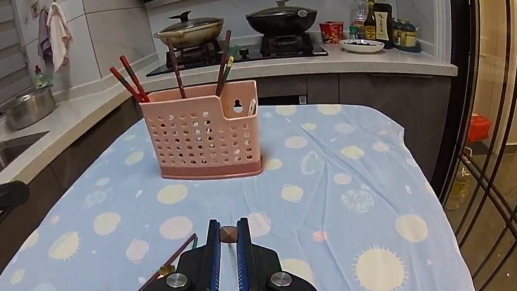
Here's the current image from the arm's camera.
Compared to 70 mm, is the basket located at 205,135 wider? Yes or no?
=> Yes
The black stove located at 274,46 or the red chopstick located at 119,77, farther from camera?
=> The black stove
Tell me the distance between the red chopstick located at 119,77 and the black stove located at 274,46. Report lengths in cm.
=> 87.5 cm
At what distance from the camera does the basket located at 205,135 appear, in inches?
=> 16.4 in
